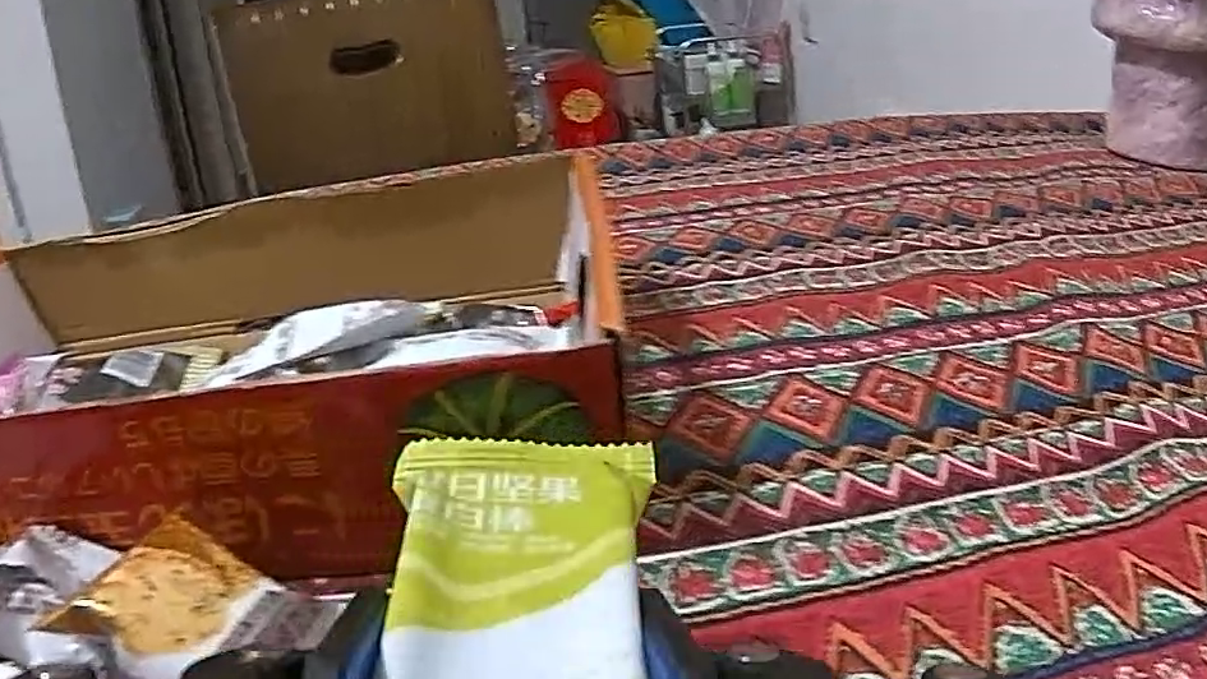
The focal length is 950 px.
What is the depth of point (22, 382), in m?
0.359
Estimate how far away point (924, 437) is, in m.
0.308
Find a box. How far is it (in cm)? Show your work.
Position in the image: (390, 73)
Edge pixels: (233, 105), (505, 56)
Size in the image = sqrt((505 - 233)^2 + (105 - 56)^2) = 276 px
Real size: about 37.3 cm
Depth = focal length * real size / size in the image = 950 * 37.3 / 276 = 128.4 cm
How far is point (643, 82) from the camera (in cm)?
205.3
